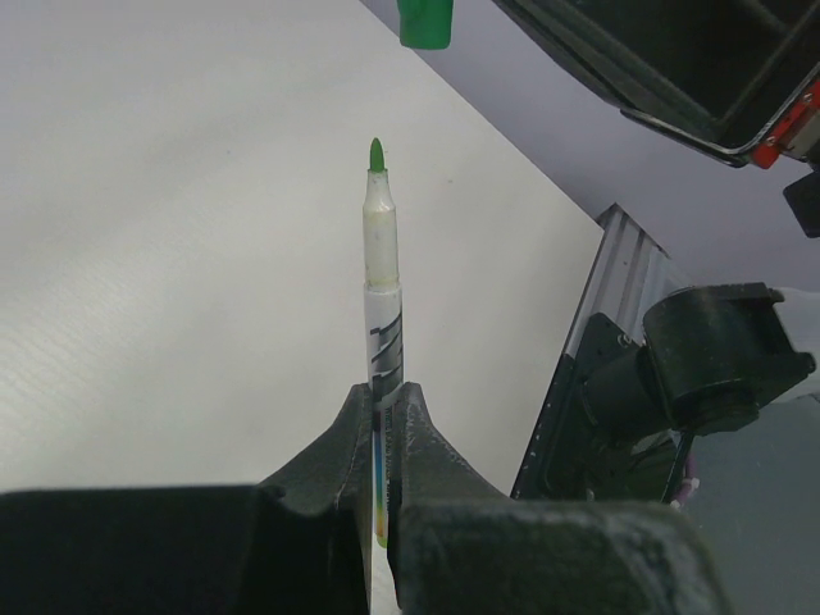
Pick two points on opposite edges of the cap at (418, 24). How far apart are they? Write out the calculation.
Physical size ~ 1.1 cm
Endpoints: (400, 24), (451, 24)
Size in pixels = 451 - 400 = 51 px
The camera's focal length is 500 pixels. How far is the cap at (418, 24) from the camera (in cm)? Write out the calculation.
Distance = focal length * physical size / size in pixels = 500 * 1.1 / 51 = 10.8 cm
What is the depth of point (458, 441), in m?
0.333
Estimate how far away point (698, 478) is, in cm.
45.0
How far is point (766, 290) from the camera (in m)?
0.317
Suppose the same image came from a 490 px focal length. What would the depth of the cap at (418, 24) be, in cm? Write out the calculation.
Distance = focal length * physical size / size in pixels = 490 * 1.1 / 51 = 10.6 cm
